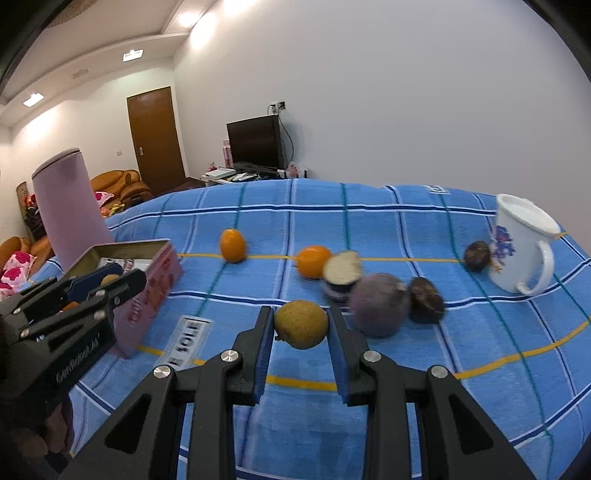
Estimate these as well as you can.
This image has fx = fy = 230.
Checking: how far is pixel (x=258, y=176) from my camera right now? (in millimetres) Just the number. 1803
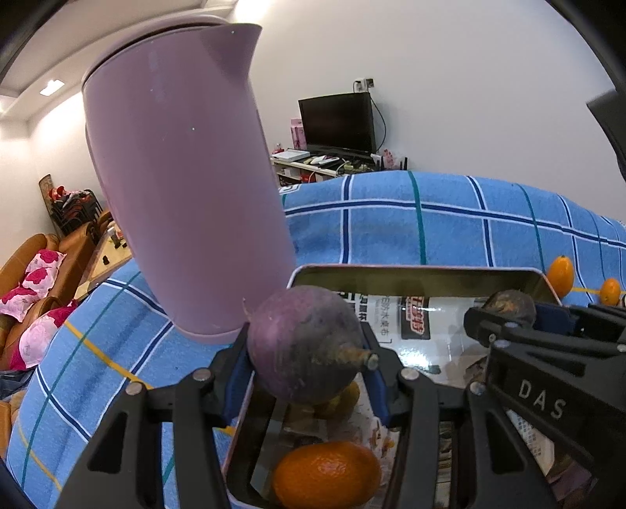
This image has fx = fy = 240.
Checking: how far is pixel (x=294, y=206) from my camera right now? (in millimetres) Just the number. 277
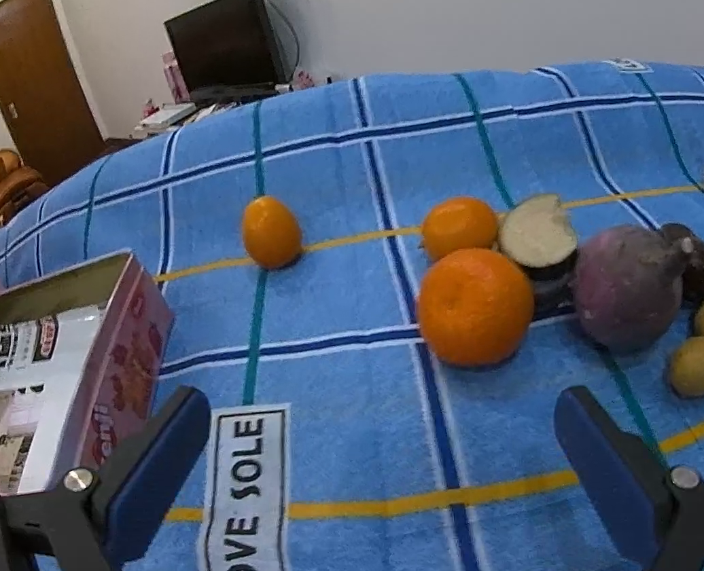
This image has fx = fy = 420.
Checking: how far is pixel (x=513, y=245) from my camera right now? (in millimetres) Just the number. 169
